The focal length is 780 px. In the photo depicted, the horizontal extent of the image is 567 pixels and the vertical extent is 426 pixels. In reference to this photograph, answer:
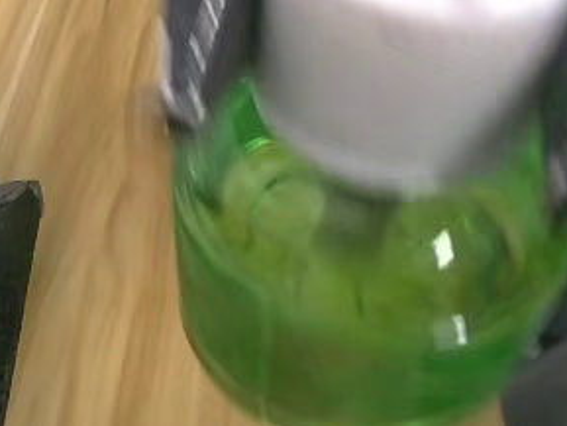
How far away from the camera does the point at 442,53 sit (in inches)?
2.60

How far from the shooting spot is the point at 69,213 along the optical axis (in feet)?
1.28

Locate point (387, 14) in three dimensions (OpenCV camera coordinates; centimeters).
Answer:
(0.8, -1.6, 6.3)

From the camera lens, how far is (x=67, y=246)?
0.38 meters

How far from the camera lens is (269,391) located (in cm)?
10.1

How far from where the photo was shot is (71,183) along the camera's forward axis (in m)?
0.40

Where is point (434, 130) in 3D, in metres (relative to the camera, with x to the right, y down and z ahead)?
(0.014, -0.008, 0.074)

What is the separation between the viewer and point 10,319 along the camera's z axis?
0.291ft

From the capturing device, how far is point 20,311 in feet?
0.31

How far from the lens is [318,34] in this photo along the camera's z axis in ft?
0.22
